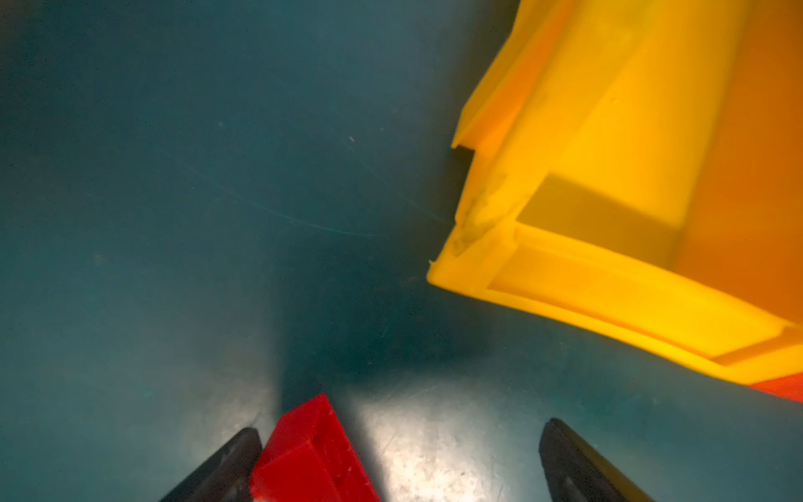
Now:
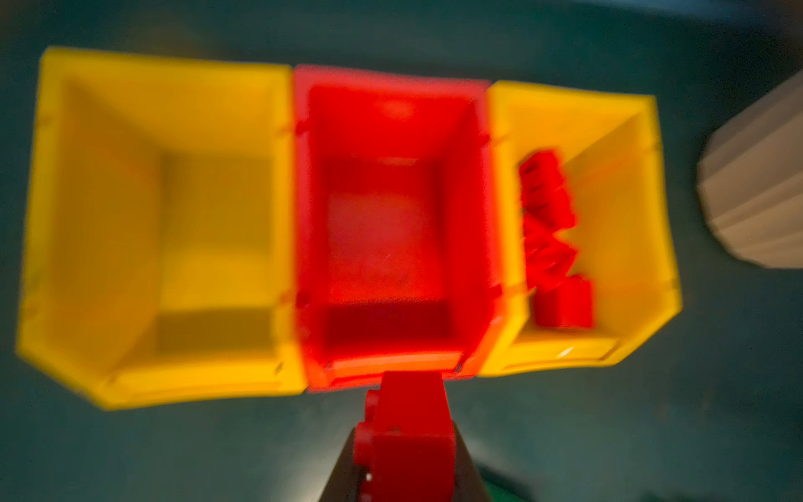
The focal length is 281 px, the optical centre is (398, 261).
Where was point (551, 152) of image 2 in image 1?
out of view
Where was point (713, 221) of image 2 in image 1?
out of view
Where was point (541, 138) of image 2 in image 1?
out of view
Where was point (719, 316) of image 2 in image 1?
out of view
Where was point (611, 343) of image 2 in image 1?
out of view
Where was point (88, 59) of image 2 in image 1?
out of view
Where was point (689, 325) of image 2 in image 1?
out of view
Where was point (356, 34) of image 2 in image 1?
out of view
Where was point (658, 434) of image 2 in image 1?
out of view
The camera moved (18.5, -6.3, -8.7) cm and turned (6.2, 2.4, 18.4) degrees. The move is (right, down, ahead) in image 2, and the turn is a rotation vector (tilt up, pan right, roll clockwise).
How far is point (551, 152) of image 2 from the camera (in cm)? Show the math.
In image 1: out of view, so can't triangulate
Depth ≈ 22.9 cm
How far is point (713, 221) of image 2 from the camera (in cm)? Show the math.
In image 1: out of view, so can't triangulate
Depth ≈ 27.7 cm
